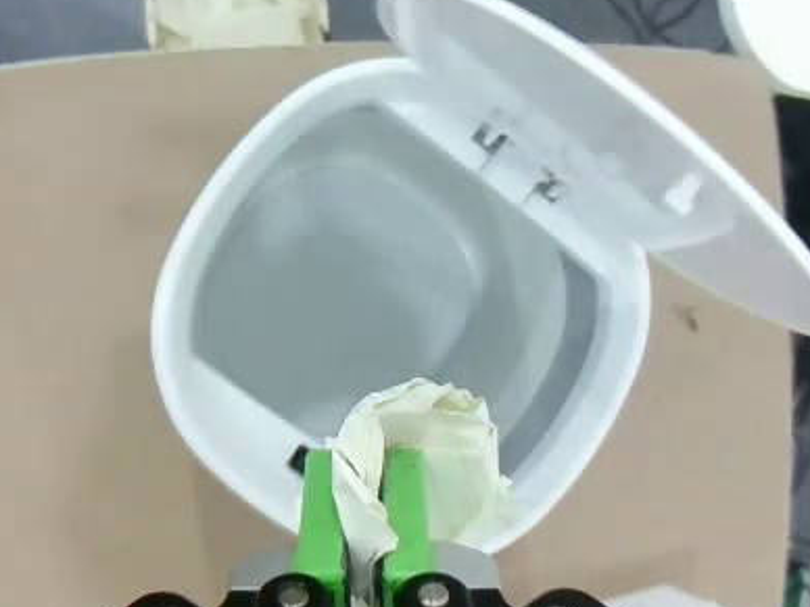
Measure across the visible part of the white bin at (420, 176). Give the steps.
True size ≈ 12.9 cm
Opposite edges: (261, 123), (600, 439)
Size in the image = √((600 - 261)² + (439 - 123)²) = 463 px
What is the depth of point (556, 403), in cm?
23.3
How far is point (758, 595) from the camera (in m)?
0.38
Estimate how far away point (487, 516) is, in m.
0.14
